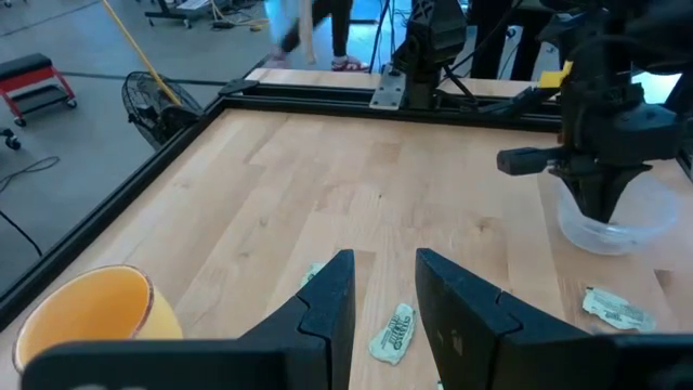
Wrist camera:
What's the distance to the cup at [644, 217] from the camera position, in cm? Roughly 40.5 cm
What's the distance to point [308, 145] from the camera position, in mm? Roughly 559 mm
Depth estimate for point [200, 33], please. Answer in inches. Roughly 153.9 in
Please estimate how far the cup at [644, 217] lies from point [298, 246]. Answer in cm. Roughly 40.6 cm
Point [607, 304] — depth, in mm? Roughly 325 mm
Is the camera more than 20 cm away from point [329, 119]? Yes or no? Yes
